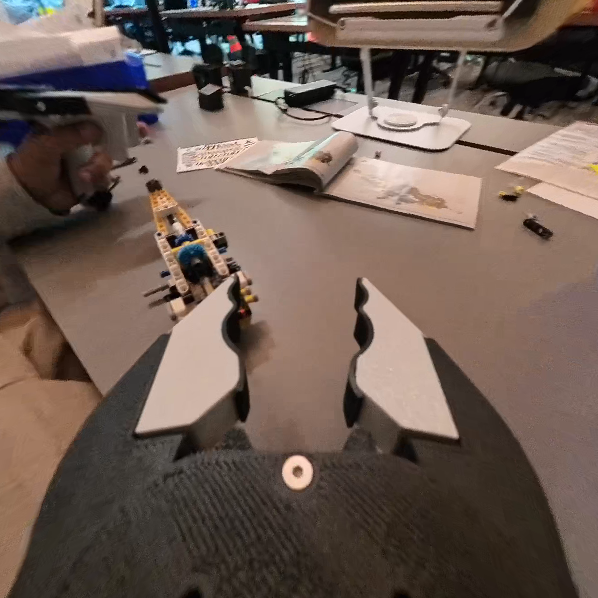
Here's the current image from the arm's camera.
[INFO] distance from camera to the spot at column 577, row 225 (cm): 27.6
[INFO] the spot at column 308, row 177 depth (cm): 33.1
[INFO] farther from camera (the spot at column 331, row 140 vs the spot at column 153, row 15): spot at column 153, row 15
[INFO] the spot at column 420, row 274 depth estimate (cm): 24.2
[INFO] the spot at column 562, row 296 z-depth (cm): 21.7
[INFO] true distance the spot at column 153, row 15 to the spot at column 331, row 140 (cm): 161.6
